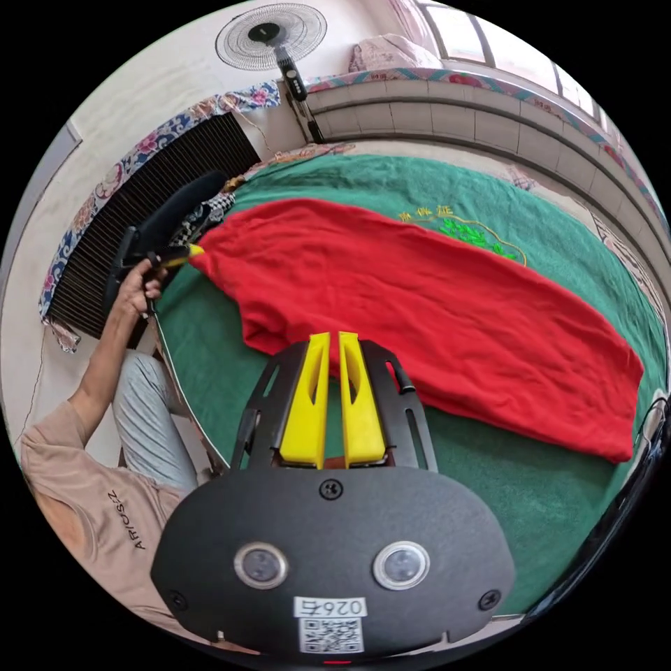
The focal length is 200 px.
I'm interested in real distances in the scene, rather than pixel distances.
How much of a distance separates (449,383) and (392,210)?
36.1 centimetres

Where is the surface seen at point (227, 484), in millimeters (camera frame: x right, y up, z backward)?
(-32, -41, -43)

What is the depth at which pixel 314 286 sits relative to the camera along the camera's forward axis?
32.1 cm

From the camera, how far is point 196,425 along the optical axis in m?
0.288

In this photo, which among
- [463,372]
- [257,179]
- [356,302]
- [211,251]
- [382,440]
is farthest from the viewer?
[257,179]

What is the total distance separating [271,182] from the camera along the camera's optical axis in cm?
60.9

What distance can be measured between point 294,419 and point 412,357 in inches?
7.95

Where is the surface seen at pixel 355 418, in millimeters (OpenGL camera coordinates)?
(7, -29, -72)

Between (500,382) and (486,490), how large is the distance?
5.24 inches

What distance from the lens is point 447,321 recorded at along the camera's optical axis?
240mm

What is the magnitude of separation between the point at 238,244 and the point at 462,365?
1.674ft

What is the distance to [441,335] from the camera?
0.236m

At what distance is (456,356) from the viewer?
0.726 feet

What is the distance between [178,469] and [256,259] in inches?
19.40

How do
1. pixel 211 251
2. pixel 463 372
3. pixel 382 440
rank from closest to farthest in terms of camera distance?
pixel 382 440 < pixel 463 372 < pixel 211 251

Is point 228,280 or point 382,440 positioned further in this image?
point 228,280

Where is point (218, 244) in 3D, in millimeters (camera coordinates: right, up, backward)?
(-315, 257, -434)

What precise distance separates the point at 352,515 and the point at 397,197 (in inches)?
20.50

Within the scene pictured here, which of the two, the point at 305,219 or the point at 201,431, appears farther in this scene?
the point at 305,219

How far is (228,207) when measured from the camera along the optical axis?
2.025 ft

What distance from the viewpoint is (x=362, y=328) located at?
275 millimetres

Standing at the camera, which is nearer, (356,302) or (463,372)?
(463,372)

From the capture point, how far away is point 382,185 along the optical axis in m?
0.402
